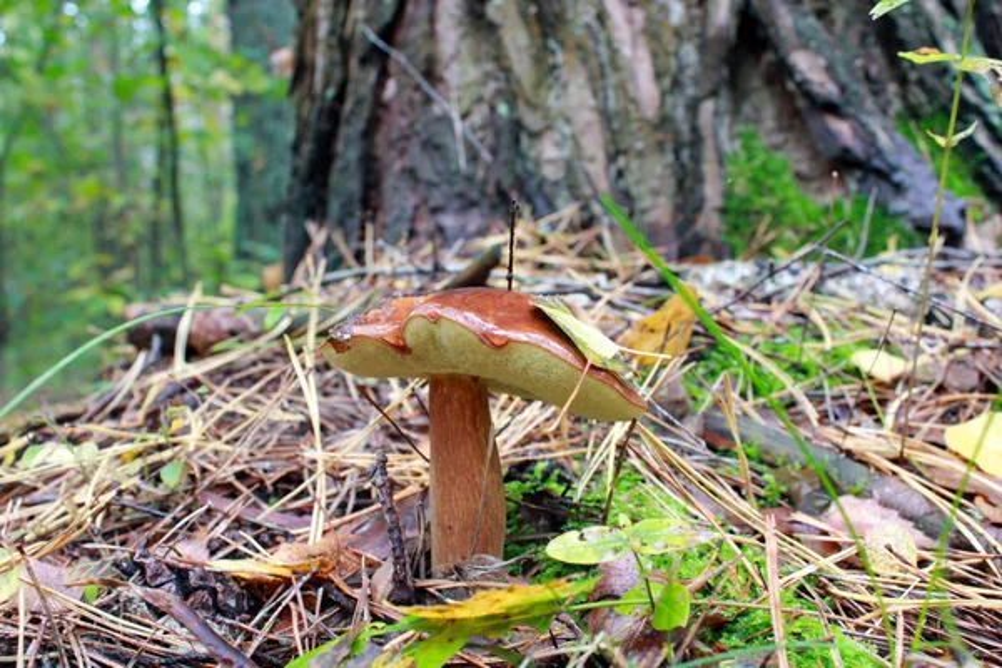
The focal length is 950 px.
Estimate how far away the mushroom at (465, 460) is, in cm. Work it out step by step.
Edges: (375, 307), (502, 555)
Real size ≈ 7.5 cm
Size in the image = sqrt((502 - 375)^2 + (555 - 307)^2) = 279 px
Distance from the camera = focal length * real size / size in the image = 950 * 7.5 / 279 = 25.5 cm
